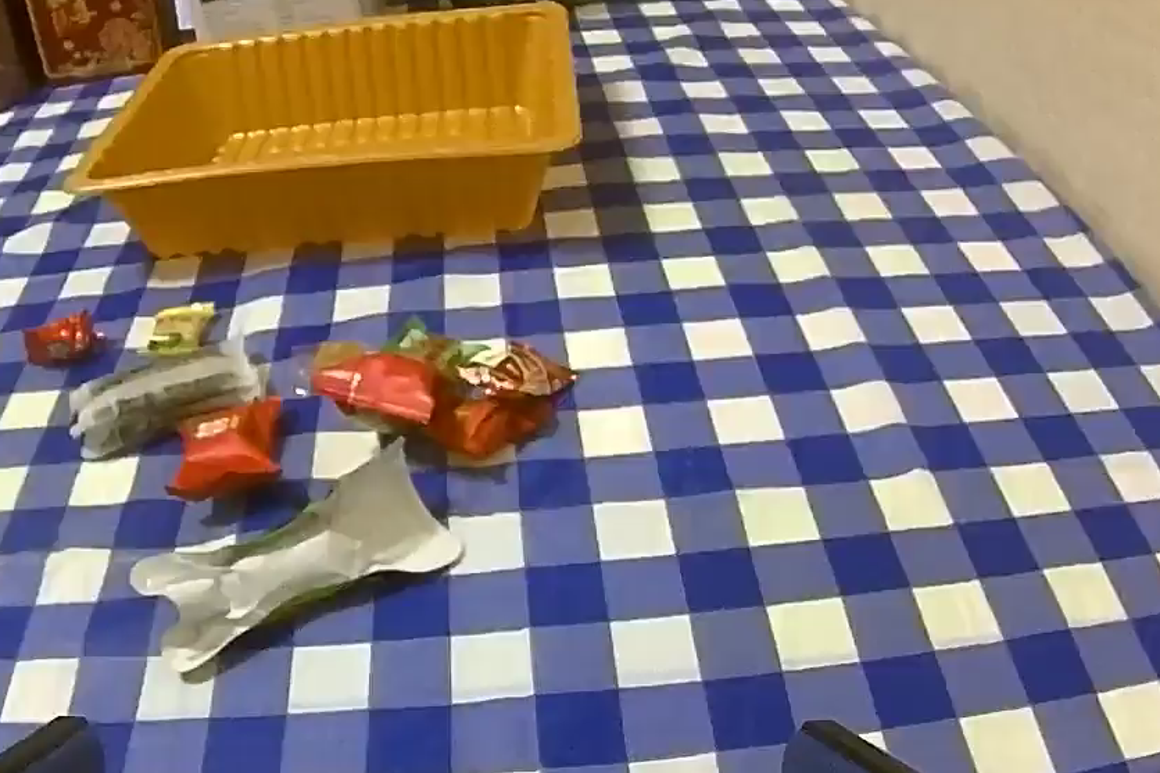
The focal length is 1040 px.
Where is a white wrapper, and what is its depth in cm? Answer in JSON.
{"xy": [365, 523], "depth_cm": 37.8}
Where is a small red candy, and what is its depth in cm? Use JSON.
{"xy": [72, 336], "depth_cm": 50.2}
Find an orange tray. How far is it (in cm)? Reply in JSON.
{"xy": [389, 97], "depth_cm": 66.3}
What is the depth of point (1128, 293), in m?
0.455
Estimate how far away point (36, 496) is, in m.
0.436
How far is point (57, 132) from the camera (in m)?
0.731
